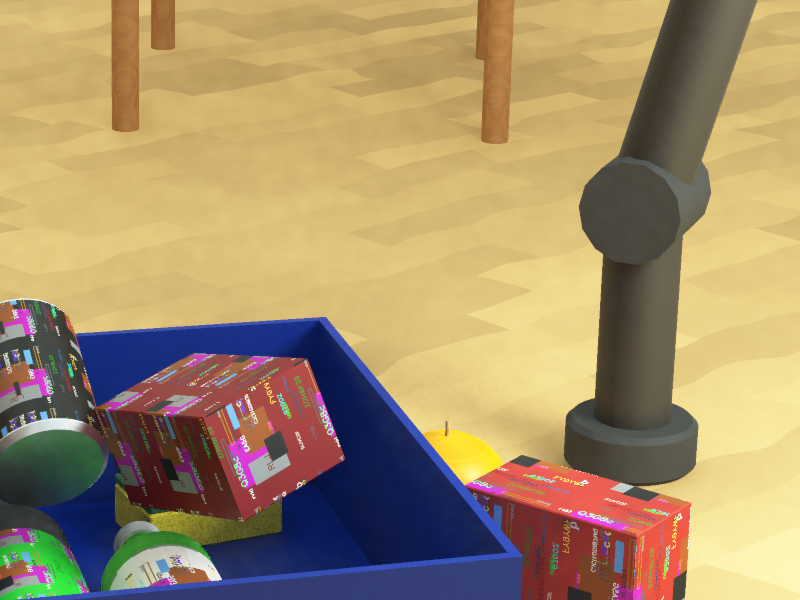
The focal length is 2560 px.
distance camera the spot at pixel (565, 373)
197 centimeters
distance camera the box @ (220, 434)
140 centimeters
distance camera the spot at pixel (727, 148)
263 centimeters
